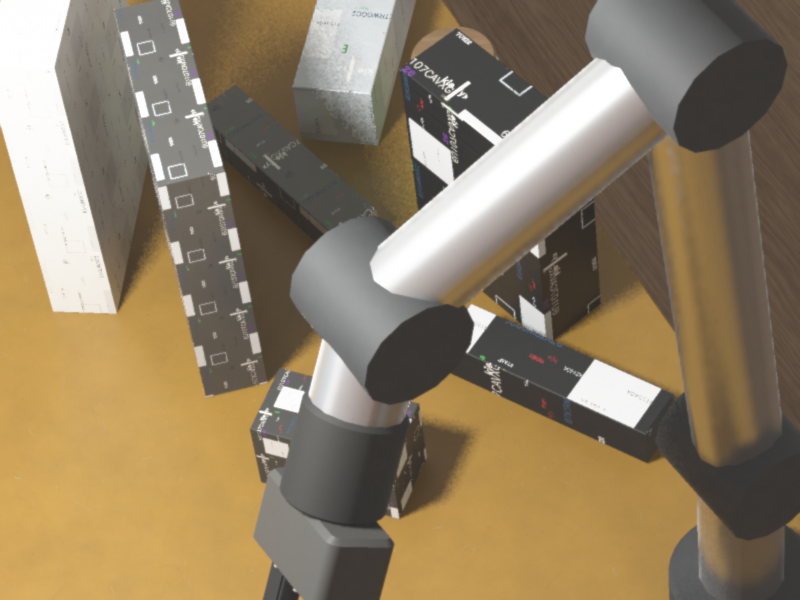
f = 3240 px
Prompt: How far into the scene is pixel (310, 192), counting from the camera? Round it.
Response: roughly 2.7 m

Prompt: How far back from the lens is the box at (564, 385)? Round it.
Response: roughly 2.6 m

Prompt: Tell me how far into the scene pixel (284, 442) sits, measured from the camera. Round it.
Response: roughly 2.5 m

Prompt: How long would a straight line from pixel (291, 407) to the box at (564, 385) be? Round it.
Response: roughly 0.2 m

Prompt: Let me know the depth of pixel (291, 407). Round it.
Response: roughly 2.6 m

Prompt: Give me the depth of pixel (189, 101). Round it.
Response: roughly 2.5 m

Prompt: What's the depth to pixel (569, 277)? Round it.
Response: roughly 2.6 m

